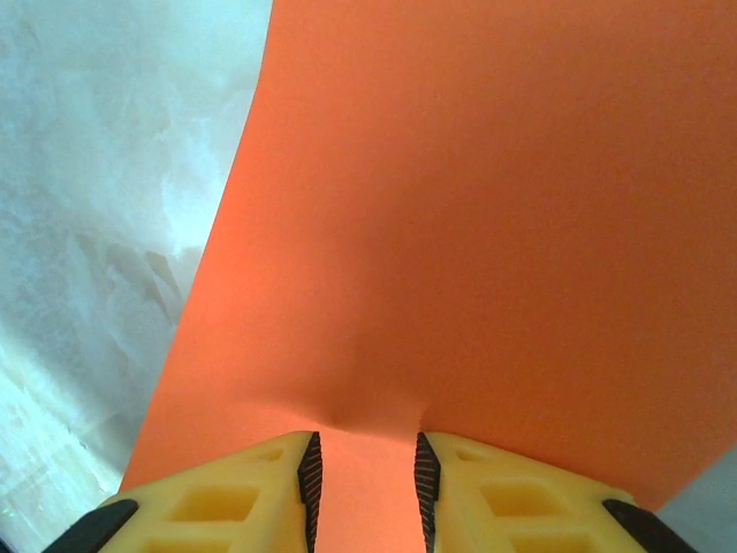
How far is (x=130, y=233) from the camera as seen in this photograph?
0.126 m

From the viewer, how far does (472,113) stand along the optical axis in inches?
2.71

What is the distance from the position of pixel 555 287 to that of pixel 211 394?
0.323 ft

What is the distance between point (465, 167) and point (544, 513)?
55mm

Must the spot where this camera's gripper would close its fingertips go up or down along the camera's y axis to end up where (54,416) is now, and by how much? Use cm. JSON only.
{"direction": "down", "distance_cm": 2.5}

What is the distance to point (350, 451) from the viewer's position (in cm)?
10.5

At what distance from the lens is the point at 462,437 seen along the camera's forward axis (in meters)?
0.085

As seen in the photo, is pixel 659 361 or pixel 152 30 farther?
pixel 152 30

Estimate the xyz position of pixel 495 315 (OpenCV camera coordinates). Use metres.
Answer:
(0.022, 0.006, 0.077)

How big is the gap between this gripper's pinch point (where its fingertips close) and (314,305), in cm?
3.3

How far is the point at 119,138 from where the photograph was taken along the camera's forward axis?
0.116 metres

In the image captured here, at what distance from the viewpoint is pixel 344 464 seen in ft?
0.353

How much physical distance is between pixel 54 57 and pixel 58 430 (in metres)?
0.165

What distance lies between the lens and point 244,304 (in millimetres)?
110

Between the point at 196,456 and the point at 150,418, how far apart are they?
0.022m

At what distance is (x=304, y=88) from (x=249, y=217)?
0.031 metres

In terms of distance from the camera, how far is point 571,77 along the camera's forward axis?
61mm

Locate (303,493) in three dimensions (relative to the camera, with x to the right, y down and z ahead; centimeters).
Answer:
(-1.2, 3.8, 8.2)

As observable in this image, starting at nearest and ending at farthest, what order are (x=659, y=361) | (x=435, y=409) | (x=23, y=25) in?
(x=659, y=361)
(x=435, y=409)
(x=23, y=25)

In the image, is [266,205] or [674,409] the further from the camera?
[266,205]

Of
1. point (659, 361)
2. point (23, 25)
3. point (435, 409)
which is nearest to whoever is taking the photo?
point (659, 361)

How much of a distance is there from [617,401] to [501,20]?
5.9 cm

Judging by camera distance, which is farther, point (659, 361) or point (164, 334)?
point (164, 334)

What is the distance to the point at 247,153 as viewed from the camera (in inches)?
3.73

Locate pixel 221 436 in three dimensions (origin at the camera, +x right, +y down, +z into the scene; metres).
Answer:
(-0.043, 0.045, 0.131)

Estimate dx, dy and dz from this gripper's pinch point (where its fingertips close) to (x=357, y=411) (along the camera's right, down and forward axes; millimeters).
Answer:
(-3, -6, 7)

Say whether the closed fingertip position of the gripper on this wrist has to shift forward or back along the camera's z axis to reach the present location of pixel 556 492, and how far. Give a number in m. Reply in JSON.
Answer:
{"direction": "back", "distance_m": 0.027}
